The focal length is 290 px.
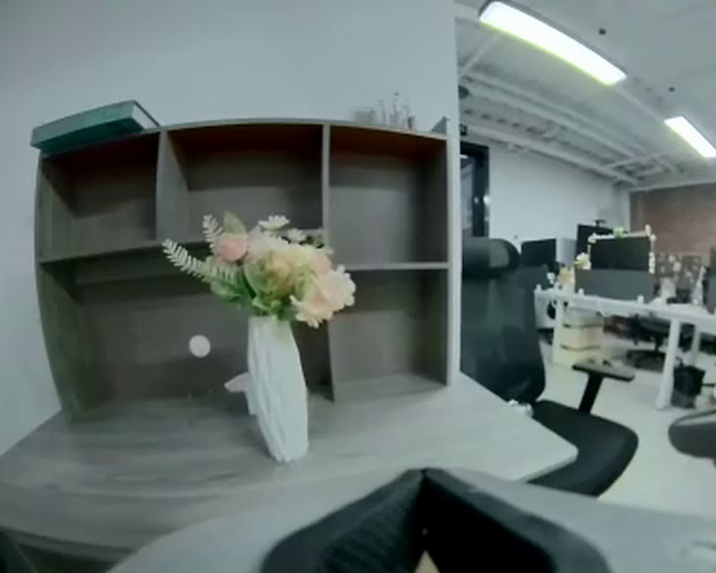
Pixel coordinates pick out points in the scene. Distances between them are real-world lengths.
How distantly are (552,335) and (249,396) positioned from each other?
142.48 inches

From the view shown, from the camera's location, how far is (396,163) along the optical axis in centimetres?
67.2

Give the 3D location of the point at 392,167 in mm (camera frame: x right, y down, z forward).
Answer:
(76, -286, 672)

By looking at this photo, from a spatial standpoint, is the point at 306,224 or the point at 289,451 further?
the point at 306,224

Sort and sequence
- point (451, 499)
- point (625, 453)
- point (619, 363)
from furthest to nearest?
point (619, 363) > point (625, 453) > point (451, 499)

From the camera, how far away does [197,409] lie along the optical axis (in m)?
0.539

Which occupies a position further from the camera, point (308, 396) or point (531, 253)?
point (531, 253)

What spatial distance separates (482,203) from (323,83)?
10.148 ft

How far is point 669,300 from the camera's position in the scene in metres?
1.280

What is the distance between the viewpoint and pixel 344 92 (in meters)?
0.634

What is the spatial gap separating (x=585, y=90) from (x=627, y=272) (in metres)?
1.794

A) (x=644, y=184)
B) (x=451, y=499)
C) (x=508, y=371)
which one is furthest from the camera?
(x=644, y=184)

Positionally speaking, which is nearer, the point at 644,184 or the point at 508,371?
the point at 508,371

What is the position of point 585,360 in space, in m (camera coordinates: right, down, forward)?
(2.164, 0.661, 2.174)

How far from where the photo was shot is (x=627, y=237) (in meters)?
1.627

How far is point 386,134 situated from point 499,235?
10.272 feet

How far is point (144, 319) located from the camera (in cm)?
60.5

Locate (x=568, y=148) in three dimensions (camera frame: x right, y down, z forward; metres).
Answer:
(2.625, -1.918, 3.031)

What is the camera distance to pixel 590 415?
29.93 inches

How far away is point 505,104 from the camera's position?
253.9 centimetres

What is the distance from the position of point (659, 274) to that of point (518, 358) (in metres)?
1.628

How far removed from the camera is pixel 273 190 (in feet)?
2.082

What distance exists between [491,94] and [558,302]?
6.765 feet
